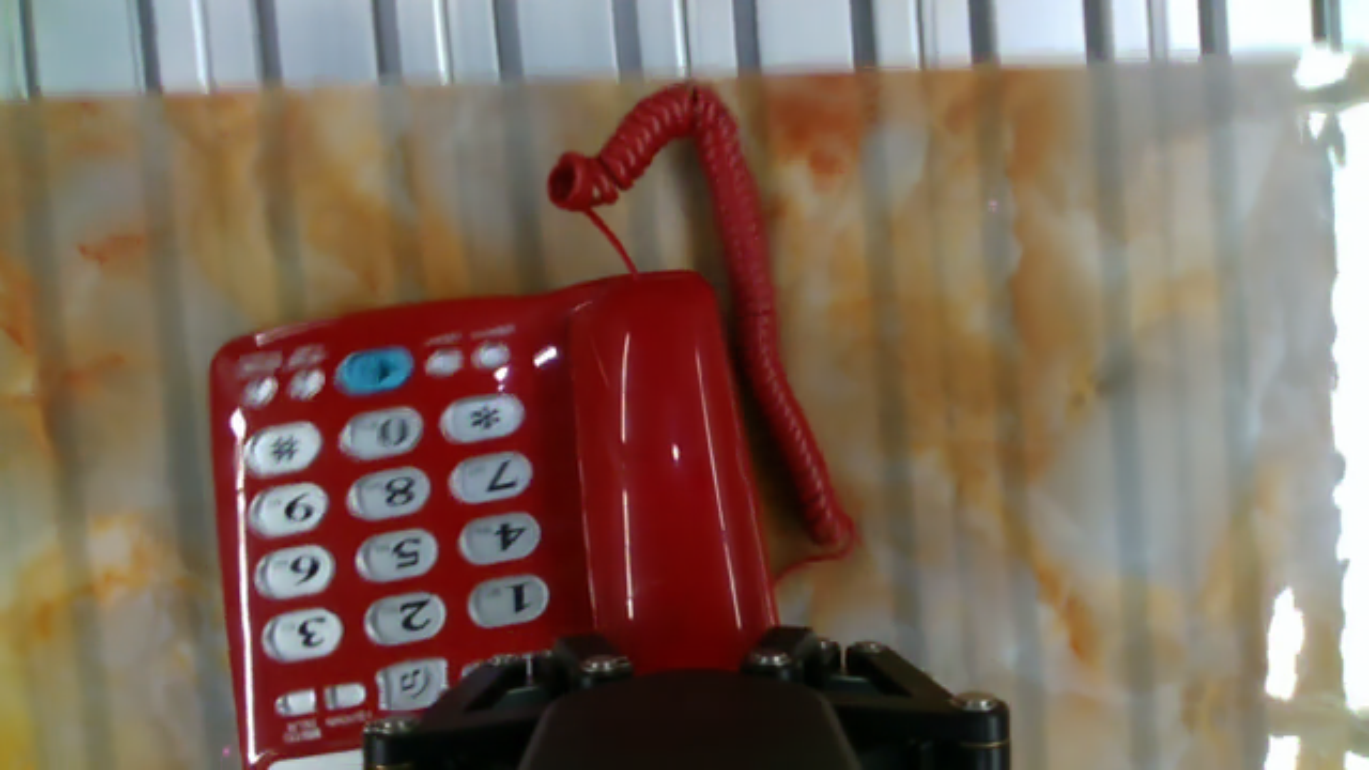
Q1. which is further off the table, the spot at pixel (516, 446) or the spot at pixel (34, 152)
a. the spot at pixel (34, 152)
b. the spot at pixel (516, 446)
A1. b

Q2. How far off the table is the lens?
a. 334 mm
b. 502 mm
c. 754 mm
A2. a

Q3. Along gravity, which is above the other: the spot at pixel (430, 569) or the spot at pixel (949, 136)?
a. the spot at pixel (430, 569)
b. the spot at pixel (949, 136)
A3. a

